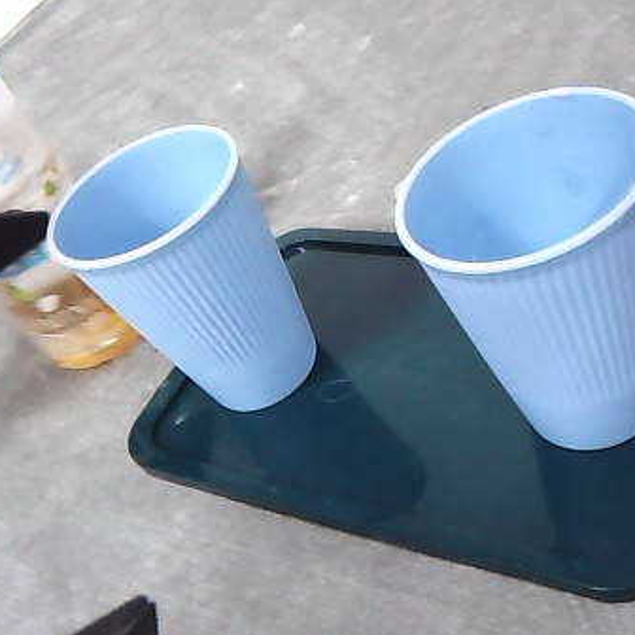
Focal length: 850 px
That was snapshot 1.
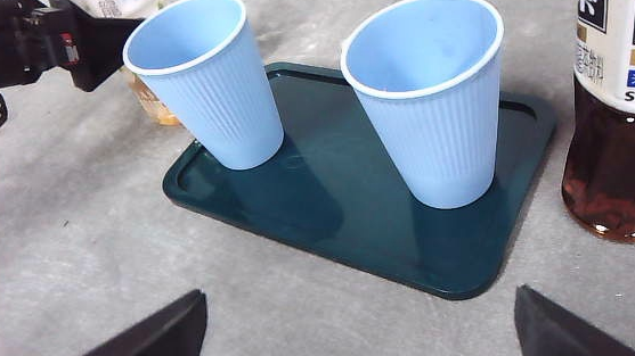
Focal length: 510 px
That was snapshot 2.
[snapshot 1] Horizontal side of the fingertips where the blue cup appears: right
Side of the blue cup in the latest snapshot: left.
